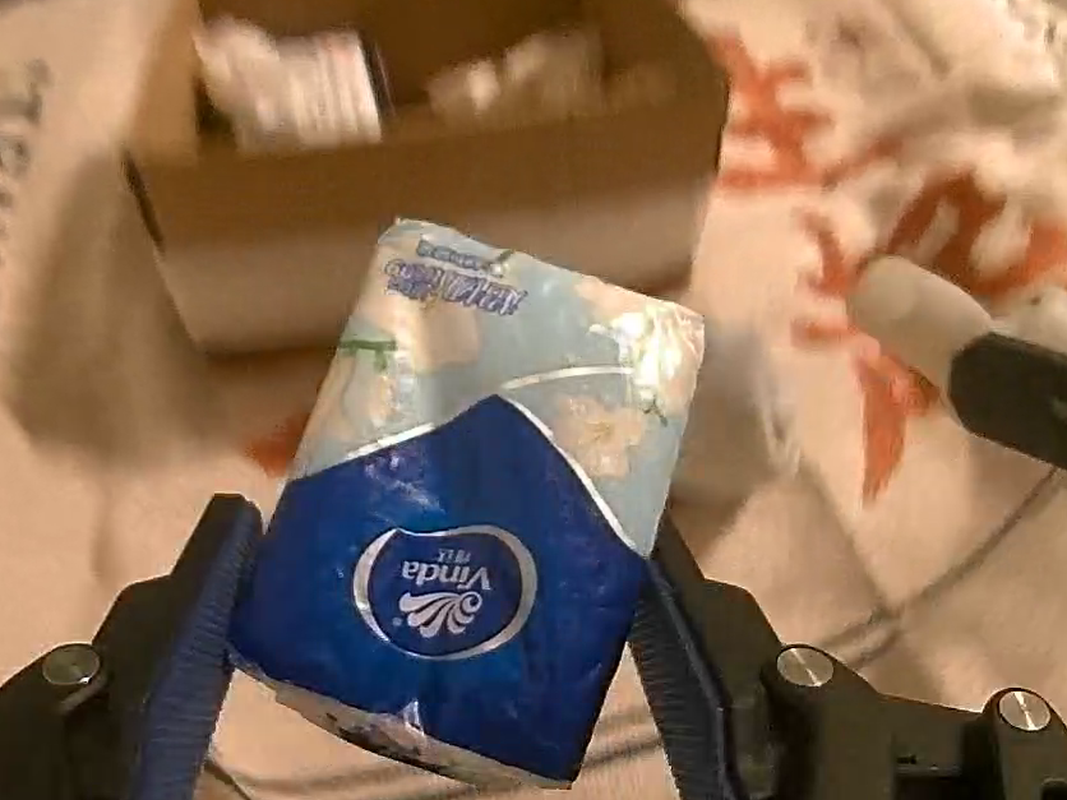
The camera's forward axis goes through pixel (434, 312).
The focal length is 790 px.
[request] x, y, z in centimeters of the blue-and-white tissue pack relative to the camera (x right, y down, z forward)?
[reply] [0.2, 3.2, 9.7]
